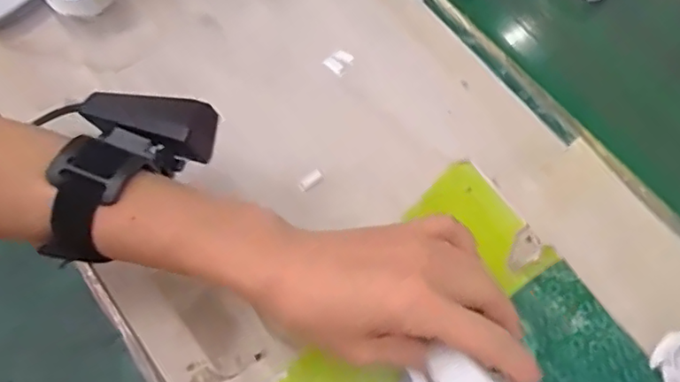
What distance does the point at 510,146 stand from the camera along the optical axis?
1.406ft

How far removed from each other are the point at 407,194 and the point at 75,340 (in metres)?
0.84

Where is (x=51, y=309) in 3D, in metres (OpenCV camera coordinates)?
(-0.496, 0.204, 1.048)

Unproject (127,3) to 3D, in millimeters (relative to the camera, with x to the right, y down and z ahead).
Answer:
(-172, -153, 485)

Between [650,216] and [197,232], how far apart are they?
0.31 m

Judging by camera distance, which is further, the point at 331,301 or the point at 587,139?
the point at 587,139

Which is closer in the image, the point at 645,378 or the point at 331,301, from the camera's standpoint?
the point at 331,301

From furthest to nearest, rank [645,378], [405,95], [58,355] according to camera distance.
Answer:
[58,355] → [405,95] → [645,378]

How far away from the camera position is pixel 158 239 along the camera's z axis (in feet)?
0.94

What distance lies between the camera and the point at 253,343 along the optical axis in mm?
369

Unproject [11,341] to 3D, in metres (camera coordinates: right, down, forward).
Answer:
(-0.569, 0.262, 1.059)

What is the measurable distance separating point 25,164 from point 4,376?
940mm

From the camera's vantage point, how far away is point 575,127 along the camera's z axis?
43.7 centimetres

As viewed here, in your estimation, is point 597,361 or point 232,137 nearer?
point 597,361

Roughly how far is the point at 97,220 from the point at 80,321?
859 mm

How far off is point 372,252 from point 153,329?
0.16m

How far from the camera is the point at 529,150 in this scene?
0.42m

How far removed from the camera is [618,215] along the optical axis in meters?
0.40

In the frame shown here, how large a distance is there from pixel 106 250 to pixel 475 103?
28.5 cm

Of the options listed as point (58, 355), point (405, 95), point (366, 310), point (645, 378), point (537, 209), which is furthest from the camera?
point (58, 355)

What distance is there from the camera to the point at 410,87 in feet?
1.49

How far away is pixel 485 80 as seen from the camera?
0.46m

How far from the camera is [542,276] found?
1.257 ft
